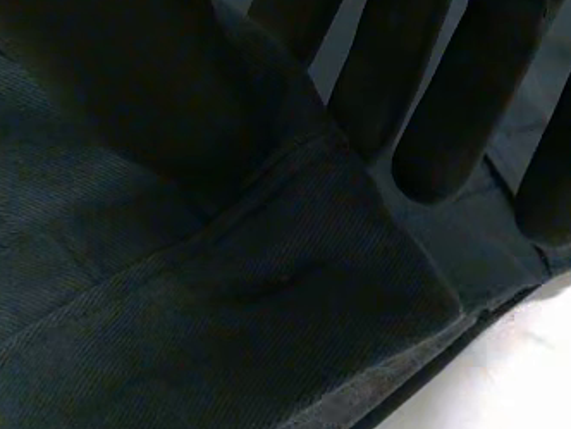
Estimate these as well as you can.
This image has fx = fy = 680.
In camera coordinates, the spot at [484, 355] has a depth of 0.19 metres.
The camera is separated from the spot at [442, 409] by 0.18 metres.
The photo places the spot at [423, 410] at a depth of 0.18 metres.
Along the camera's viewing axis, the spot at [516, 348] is 0.20 metres out.
